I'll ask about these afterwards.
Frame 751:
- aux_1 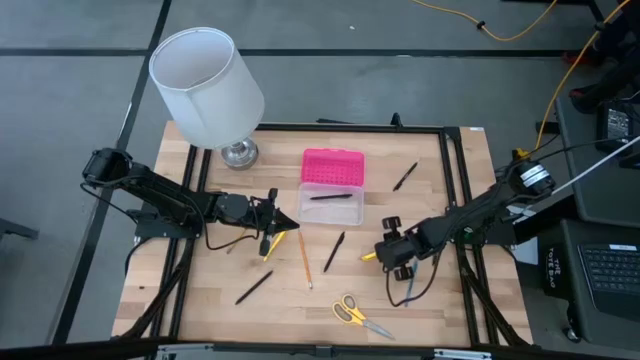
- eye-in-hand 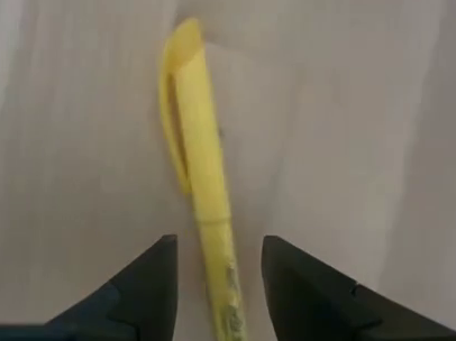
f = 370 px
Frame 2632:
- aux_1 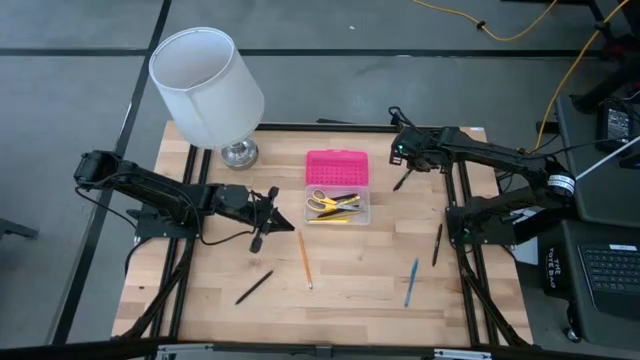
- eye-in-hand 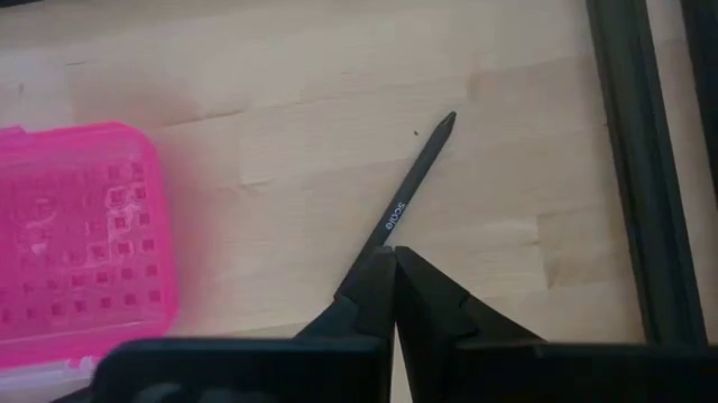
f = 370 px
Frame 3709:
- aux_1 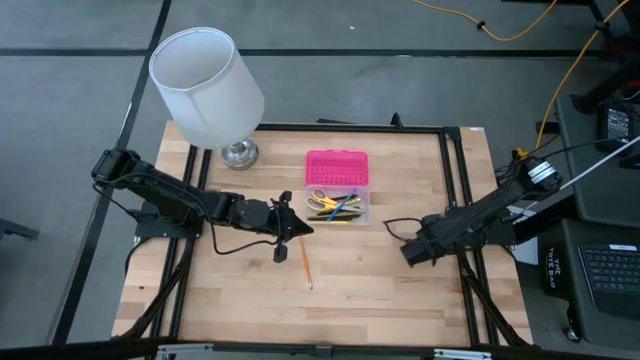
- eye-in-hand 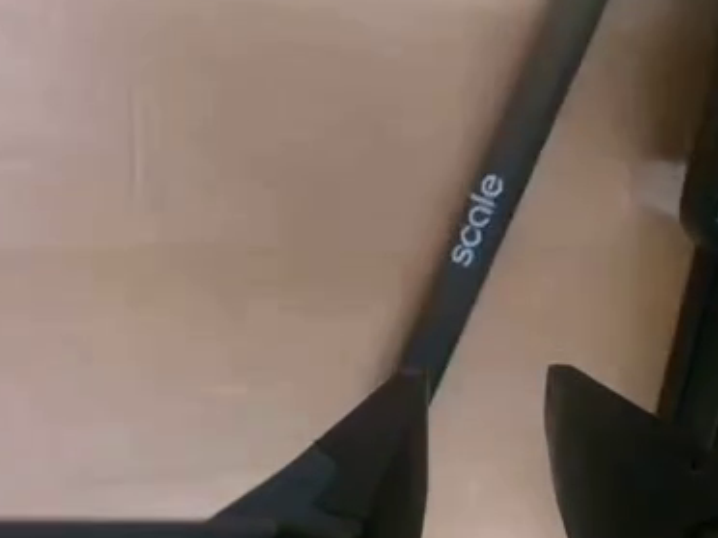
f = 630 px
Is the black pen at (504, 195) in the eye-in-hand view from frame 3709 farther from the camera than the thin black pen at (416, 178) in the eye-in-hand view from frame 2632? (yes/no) no
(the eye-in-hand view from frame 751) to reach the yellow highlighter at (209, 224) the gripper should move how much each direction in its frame left 0.3 cm, up 0.6 cm and forward 1.1 cm
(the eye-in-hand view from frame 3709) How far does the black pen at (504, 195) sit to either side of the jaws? right 0.3 cm
